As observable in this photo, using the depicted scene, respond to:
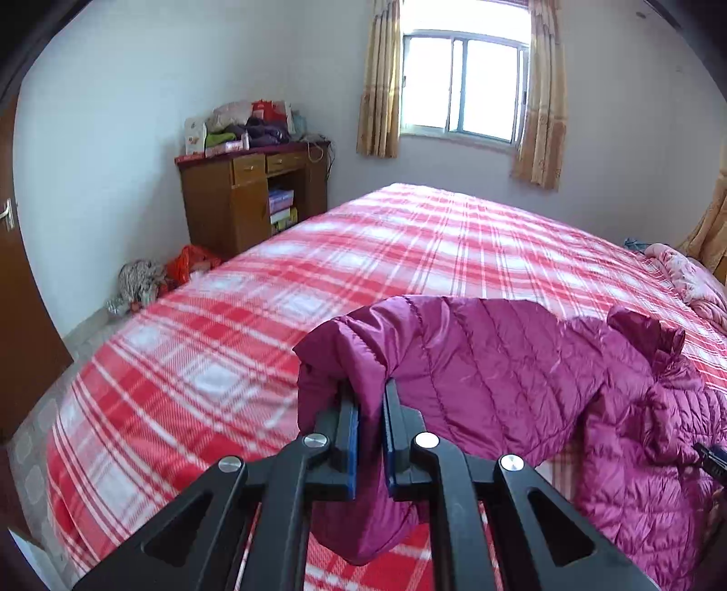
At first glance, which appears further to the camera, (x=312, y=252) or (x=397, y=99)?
(x=397, y=99)

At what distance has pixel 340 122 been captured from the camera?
1912mm

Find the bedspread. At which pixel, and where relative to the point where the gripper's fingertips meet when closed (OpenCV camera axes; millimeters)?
(318, 255), offset (-86, -137, 376)

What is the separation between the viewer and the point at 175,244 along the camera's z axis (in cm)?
154.3

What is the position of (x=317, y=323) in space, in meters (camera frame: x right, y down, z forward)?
(-0.059, 0.016, 0.339)

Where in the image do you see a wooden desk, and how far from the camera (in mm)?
[255, 200], 1497 mm

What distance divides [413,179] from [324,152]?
2.475 ft

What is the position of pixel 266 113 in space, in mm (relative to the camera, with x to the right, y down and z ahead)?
(-745, -1479, 1623)

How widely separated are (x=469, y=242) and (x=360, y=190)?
5.831 ft

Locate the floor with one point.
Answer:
(47, 424)

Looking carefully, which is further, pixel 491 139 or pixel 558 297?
pixel 491 139

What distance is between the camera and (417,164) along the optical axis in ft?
6.255

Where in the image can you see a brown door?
[18,318]

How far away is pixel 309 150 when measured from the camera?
1832 mm

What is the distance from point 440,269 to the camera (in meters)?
0.495

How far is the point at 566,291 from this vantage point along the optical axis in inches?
18.31

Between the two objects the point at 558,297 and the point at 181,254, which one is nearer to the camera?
the point at 558,297

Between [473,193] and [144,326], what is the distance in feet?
6.936

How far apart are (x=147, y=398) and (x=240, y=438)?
0.120 m

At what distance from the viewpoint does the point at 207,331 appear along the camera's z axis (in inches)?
12.11

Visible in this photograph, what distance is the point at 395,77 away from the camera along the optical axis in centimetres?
155.2
